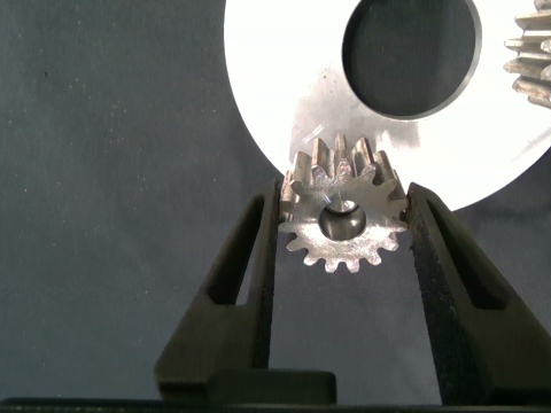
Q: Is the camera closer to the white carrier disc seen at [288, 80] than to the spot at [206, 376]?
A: Nope
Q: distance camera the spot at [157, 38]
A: Close to 14.9 centimeters.
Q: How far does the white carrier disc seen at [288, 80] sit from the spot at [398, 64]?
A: 4.4 centimeters or so.
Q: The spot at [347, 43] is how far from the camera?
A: I'd estimate 14.0 centimeters.
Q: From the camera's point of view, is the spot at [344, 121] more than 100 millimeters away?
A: Yep
